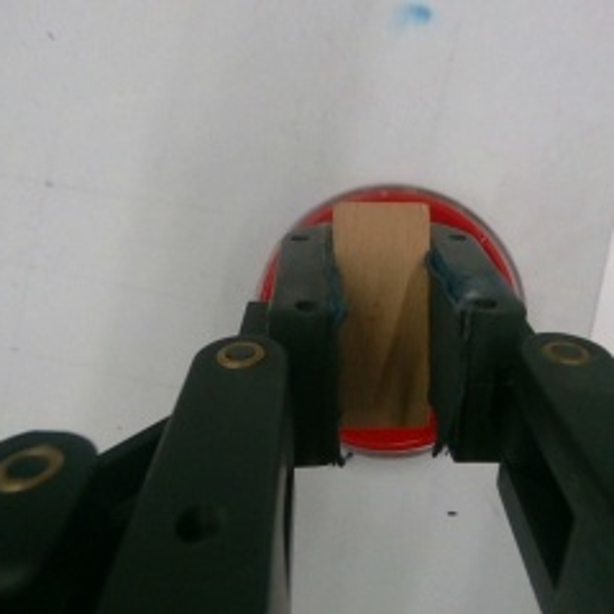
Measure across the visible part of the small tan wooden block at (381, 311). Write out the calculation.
Actual span ≈ 3.9 cm
Opposite edges: (381, 205), (381, 425)
Apparent span = 425 - 205 = 220 px
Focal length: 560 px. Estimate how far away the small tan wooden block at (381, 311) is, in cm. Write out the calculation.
Distance from the camera = focal length * actual span / apparent span = 560 * 3.9 / 220 = 9.9 cm
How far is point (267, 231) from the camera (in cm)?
18.3
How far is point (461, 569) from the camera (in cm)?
17.0
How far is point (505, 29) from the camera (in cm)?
17.2
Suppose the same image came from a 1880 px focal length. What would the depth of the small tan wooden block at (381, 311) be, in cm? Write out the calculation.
Distance from the camera = focal length * actual span / apparent span = 1880 * 3.9 / 220 = 33.3 cm
